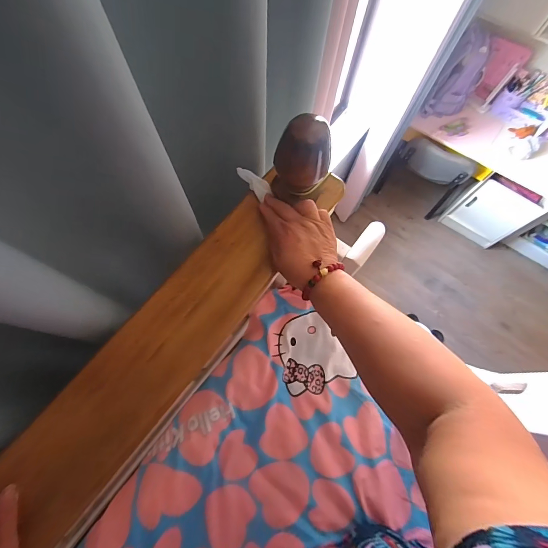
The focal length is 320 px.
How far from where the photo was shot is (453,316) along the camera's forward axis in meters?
2.640

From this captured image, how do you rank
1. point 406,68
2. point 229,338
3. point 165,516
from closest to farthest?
point 165,516
point 229,338
point 406,68

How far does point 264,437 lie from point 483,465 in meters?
0.540

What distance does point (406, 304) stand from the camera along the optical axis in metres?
2.496

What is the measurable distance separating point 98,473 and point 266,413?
0.391 m

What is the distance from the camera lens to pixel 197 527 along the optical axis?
25.51 inches

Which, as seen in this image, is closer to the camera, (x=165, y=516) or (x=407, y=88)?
(x=165, y=516)

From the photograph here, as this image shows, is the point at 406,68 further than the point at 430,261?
No

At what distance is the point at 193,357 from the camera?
0.402 meters

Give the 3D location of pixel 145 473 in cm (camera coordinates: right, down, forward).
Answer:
(-25.8, 38.6, 66.3)

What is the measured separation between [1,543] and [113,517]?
1.236ft

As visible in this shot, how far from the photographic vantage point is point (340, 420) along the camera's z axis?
71.9 cm

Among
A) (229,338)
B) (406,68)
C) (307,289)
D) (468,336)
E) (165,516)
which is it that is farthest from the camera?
(468,336)

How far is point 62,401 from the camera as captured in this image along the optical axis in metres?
0.373

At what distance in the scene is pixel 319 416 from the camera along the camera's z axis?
2.382 ft

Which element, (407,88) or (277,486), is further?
(407,88)

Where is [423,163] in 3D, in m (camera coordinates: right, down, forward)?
(0.983, -0.751, 2.174)

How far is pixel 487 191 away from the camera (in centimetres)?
218.5

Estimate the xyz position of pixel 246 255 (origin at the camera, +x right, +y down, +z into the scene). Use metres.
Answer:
(-0.041, -0.028, 0.443)

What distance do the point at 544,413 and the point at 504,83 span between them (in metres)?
2.065

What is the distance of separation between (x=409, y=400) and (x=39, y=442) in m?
0.390

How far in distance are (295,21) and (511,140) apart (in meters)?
1.994

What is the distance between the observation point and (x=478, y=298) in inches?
100.33
